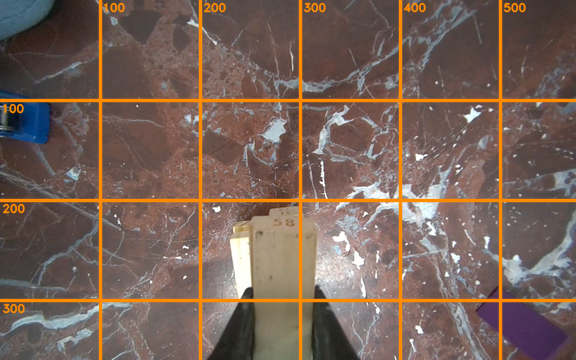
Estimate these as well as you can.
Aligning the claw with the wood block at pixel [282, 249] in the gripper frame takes 2 mm right and 31 mm up.
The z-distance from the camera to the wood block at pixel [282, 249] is 78 mm.
